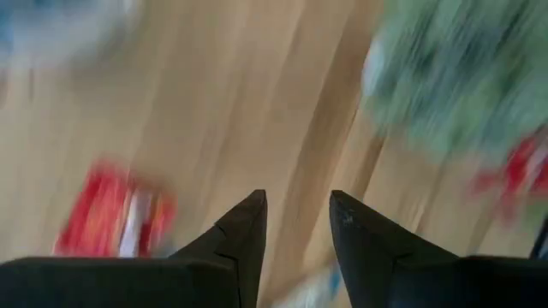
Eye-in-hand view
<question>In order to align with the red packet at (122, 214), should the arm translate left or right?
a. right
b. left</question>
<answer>b</answer>
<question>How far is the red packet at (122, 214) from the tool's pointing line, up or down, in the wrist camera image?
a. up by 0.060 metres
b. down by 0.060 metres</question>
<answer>b</answer>
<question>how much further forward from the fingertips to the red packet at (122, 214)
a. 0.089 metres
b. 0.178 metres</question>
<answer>a</answer>
